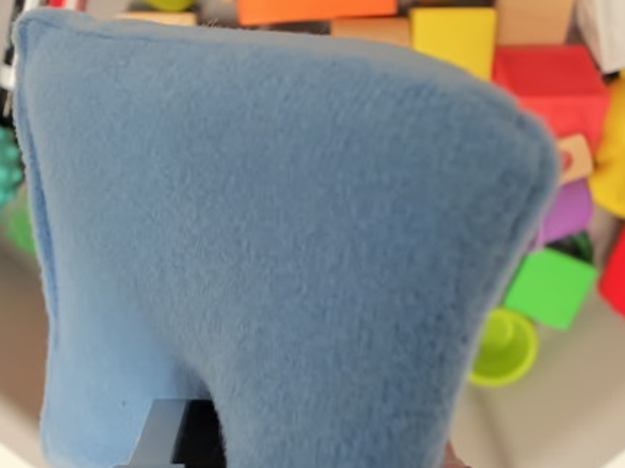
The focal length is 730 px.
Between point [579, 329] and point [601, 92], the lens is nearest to point [601, 92].
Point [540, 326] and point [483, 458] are 3.8 inches apart.
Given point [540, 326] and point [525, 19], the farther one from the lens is point [540, 326].
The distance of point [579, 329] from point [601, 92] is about 6.8 inches.
